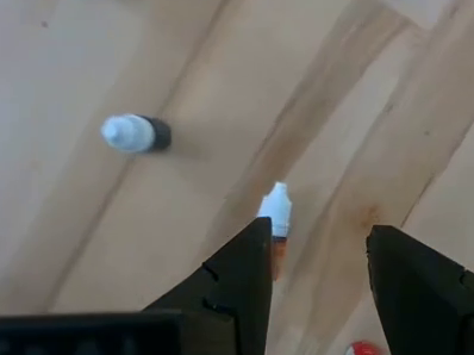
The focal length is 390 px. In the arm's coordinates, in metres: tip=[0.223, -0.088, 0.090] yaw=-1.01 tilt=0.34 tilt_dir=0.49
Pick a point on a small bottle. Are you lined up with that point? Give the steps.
Small bottle: at (133, 134)
Where the gripper would land: (304, 203)
Error right in the image ≈ -0.077 m
Error up in the image ≈ 0.034 m
Image right, in the arm's axes = (cos(yaw), sin(yaw)) = (cos(-1.01), sin(-1.01)) = (0.532, -0.847)
Image up, in the arm's axes = (-sin(yaw), cos(yaw)) = (0.847, 0.532)
Move = error right × image right + error up × image up = -0.077 × (0.532, -0.847) + 0.034 × (0.847, 0.532) = (-0.012, 0.083) m
Target = tip + move = (0.223, -0.088) + (-0.012, 0.083) = (0.211, -0.005) m
Length of the move = √((-0.012)² + 0.083²) = 0.084 m
Lined up (within 0.02 m)? 0.084 ≥ 0.02, so no
